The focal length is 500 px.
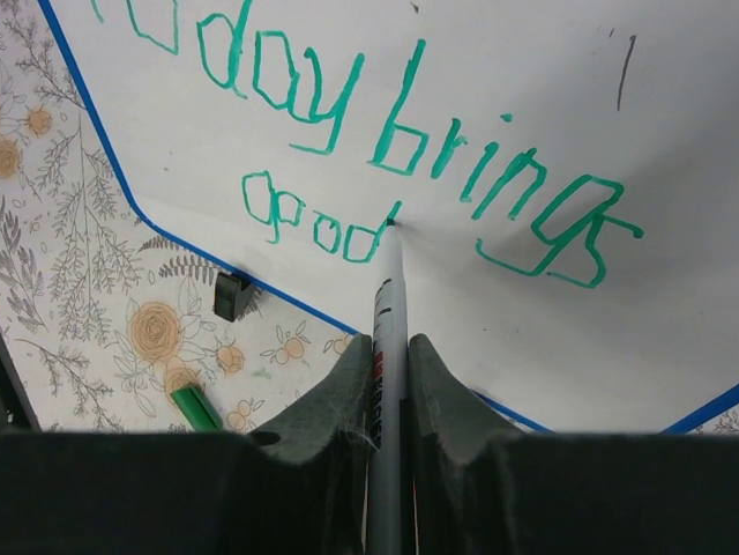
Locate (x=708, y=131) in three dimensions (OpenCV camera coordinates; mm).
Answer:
(79, -34, 112)

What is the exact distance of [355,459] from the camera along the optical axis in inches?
3.23

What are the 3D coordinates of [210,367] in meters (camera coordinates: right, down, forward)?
(-0.100, 0.057, 0.321)

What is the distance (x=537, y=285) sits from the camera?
17.6cm

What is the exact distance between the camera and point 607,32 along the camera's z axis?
10.9 centimetres

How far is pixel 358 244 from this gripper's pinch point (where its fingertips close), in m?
0.072

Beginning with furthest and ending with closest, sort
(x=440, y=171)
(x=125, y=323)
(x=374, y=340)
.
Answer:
1. (x=125, y=323)
2. (x=440, y=171)
3. (x=374, y=340)

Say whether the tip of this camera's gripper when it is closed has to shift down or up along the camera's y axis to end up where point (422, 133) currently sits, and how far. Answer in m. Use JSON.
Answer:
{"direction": "up", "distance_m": 0.065}

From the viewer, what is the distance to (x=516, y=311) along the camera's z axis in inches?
7.56

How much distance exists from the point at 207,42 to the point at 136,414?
256 mm

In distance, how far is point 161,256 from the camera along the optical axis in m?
0.333

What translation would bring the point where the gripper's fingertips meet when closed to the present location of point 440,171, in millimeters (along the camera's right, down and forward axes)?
(17, -54, 13)

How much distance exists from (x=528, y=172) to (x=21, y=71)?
38.7cm

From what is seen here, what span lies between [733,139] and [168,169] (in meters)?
0.225

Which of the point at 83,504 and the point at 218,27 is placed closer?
the point at 83,504

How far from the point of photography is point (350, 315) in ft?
0.850

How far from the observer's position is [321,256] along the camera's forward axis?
0.762 ft

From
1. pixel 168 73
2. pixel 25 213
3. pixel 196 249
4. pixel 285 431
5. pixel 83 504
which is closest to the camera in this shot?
pixel 83 504

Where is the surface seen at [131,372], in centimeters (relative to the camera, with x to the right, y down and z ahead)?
(-15.8, 6.3, 33.7)

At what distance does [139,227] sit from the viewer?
1.107 ft

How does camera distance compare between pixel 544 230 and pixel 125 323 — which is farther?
pixel 125 323

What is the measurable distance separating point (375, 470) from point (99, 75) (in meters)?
0.205

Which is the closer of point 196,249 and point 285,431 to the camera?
point 285,431

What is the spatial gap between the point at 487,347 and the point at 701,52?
142mm

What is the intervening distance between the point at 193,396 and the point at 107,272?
0.344 ft

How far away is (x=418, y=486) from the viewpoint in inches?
3.40

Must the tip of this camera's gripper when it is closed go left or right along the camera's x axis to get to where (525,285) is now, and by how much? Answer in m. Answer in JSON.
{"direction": "right", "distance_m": 0.050}
